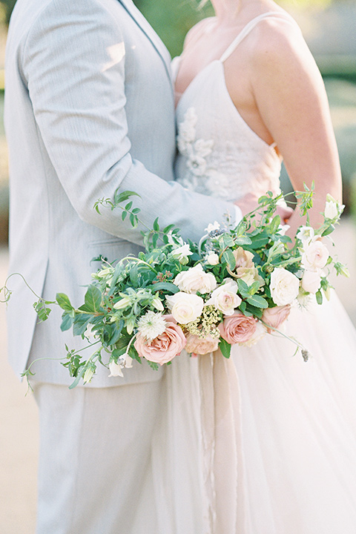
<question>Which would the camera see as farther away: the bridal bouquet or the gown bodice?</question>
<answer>The gown bodice.</answer>
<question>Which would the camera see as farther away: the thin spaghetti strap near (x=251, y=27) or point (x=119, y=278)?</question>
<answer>The thin spaghetti strap near (x=251, y=27).</answer>
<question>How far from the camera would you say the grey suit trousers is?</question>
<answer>1.58 meters.</answer>
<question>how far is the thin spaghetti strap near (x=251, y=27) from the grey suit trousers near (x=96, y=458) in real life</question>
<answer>0.88 meters.</answer>
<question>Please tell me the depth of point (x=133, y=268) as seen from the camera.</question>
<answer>1.41 meters.</answer>
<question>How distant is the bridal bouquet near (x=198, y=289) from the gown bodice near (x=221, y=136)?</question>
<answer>0.41 meters.</answer>
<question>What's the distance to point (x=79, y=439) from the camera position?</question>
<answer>1.57 meters.</answer>
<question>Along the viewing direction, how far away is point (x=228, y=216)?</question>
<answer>1.52 meters.</answer>
